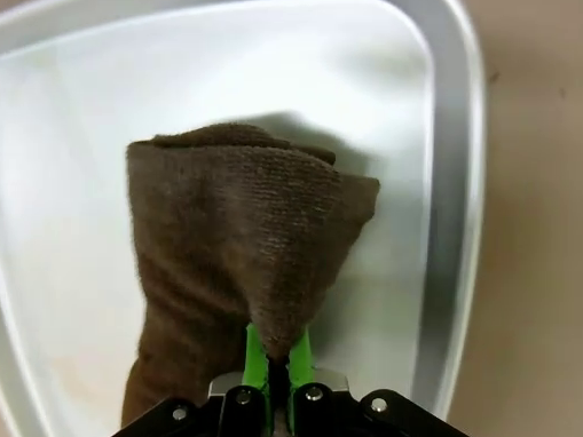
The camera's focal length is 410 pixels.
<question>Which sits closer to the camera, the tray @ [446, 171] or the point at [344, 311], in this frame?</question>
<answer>the tray @ [446, 171]</answer>
